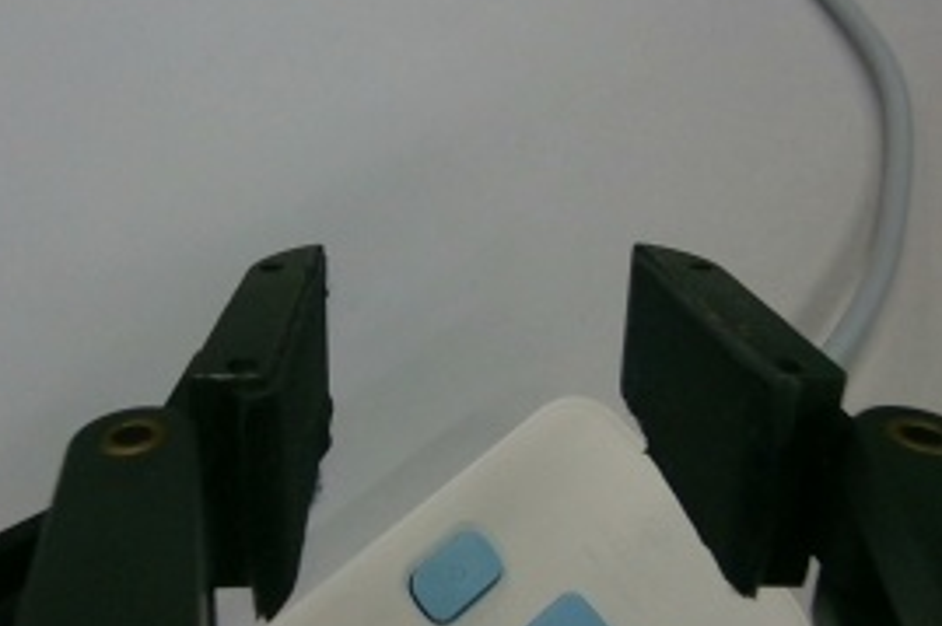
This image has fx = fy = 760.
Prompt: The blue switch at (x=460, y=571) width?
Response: Roughly 0.5 inches.

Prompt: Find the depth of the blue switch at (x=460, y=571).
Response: Roughly 6.0 inches.

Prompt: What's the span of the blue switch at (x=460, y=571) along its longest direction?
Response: Roughly 0.7 inches.

